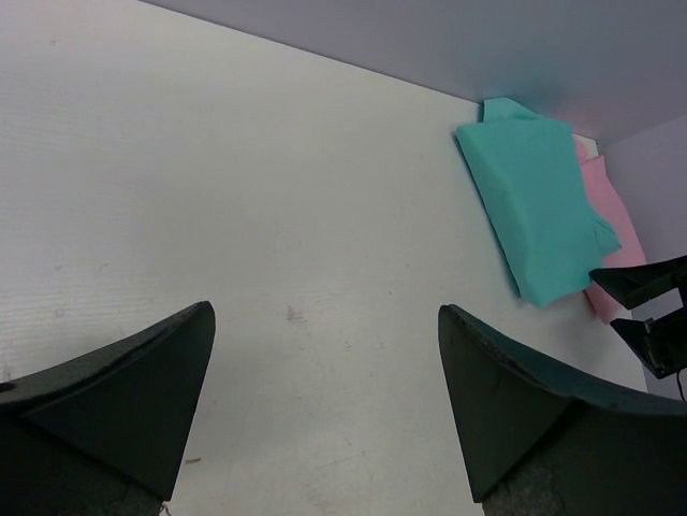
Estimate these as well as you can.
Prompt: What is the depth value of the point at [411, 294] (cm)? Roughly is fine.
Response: The camera is 43 cm from the point at [411, 294].

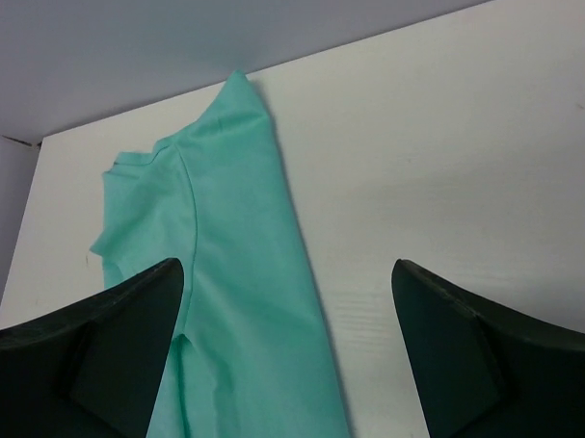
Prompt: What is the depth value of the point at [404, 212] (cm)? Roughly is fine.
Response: The camera is 25 cm from the point at [404, 212].

